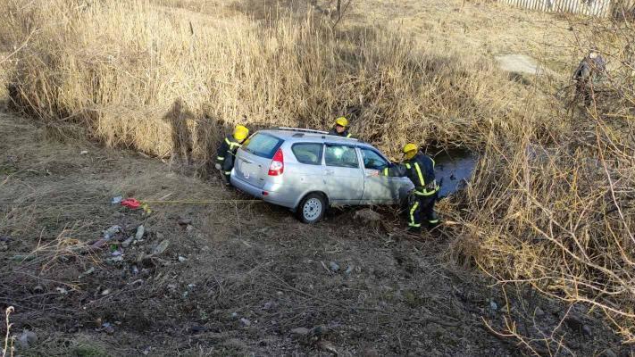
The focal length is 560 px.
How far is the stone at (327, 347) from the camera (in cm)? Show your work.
Edges: (318, 342), (340, 354)
Physical size ≈ 24.2 cm
Apparent size = √((340 − 318)² + (354 − 342)²) = 25 px
Depth = focal length × physical size ÷ apparent size = 560 × 24.2 ÷ 25 = 542.1 cm
